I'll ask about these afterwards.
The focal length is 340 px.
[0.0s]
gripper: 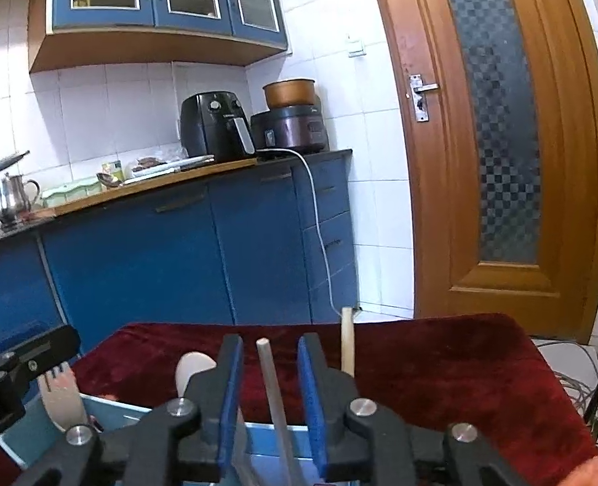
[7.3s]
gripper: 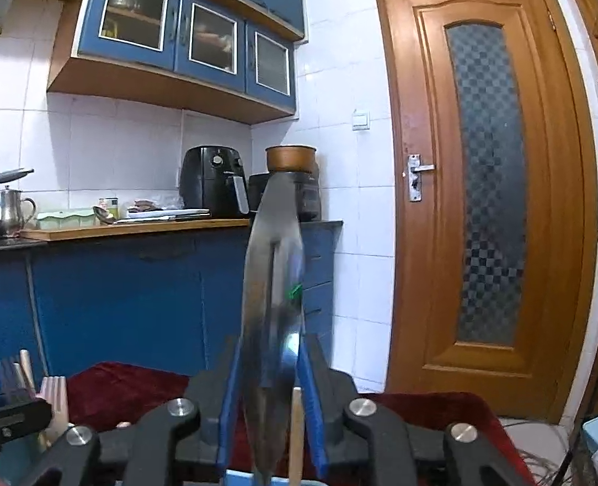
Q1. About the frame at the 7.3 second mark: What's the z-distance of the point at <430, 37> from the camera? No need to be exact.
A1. 113 cm

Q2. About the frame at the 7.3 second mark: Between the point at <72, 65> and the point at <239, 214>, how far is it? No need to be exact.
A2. 78 cm

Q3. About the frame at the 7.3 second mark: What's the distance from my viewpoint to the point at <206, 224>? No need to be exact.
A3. 87 cm

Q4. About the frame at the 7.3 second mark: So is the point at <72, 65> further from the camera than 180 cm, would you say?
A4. nope

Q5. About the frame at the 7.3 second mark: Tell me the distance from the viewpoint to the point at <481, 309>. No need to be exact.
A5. 115 cm

